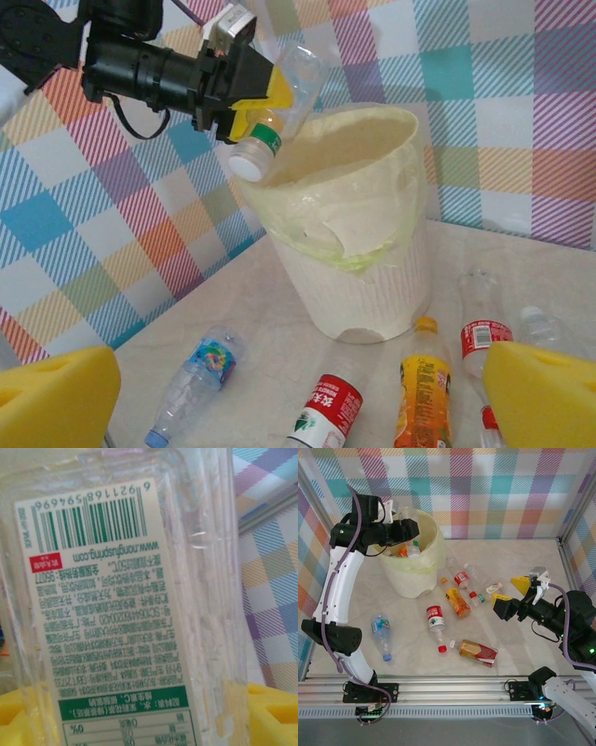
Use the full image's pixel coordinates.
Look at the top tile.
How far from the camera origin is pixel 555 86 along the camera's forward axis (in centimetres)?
52.4

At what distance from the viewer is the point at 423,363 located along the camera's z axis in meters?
0.451

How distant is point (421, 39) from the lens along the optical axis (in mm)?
619

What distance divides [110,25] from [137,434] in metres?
0.569

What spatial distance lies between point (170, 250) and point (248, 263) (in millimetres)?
188

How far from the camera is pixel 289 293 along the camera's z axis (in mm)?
740

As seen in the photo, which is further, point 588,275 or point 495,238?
point 495,238

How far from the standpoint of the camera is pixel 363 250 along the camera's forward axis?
457mm

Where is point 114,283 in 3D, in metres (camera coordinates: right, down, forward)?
(-0.390, 0.126, 0.792)

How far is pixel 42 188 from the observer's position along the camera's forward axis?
2.204ft

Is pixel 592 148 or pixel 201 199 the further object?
pixel 201 199

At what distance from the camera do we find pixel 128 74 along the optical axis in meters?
0.349

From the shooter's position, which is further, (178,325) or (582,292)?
(178,325)

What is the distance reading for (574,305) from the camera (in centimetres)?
51.8

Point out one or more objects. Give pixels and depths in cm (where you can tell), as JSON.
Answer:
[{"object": "clear green-capped bottle", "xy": [302, 70]}, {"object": "bin", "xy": [373, 272], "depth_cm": 48.1}]

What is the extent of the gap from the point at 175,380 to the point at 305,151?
427 mm

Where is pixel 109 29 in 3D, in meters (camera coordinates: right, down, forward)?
(-0.174, -0.184, 0.342)

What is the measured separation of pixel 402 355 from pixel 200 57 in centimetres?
47.2
